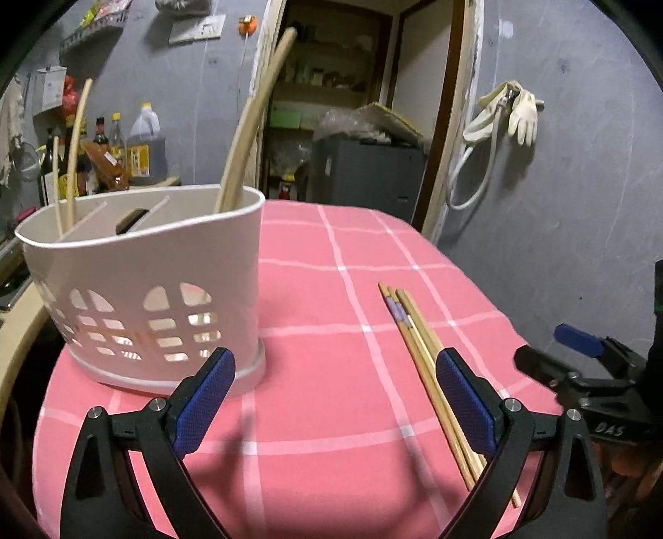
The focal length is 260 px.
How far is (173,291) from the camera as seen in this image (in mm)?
99

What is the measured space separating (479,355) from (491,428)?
0.193 m

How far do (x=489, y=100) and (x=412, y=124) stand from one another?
0.792 m

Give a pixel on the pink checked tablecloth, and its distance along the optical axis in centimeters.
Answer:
[332,415], 15.7 centimeters

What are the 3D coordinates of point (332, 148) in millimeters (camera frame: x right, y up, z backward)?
(-4, 634, -1116)

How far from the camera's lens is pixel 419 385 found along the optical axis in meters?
0.185

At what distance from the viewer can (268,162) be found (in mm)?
1773

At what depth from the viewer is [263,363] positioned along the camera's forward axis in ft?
0.565

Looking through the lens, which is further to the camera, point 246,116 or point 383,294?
point 383,294

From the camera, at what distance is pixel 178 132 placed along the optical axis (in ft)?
1.868

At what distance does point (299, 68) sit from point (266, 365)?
2108mm

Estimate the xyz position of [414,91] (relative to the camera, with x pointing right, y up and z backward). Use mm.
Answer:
(513, 1179, -1210)

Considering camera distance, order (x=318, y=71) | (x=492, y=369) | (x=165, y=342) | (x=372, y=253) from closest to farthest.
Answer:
(x=165, y=342), (x=492, y=369), (x=372, y=253), (x=318, y=71)

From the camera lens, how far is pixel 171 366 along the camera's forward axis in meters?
0.124

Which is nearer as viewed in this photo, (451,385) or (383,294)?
(451,385)

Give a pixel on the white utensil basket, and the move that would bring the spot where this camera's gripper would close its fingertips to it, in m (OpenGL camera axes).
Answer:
[145, 299], offset (-0.087, 0.026, 0.036)

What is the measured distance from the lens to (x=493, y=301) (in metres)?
0.782

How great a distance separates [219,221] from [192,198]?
0.063 metres

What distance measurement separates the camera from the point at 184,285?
0.331ft
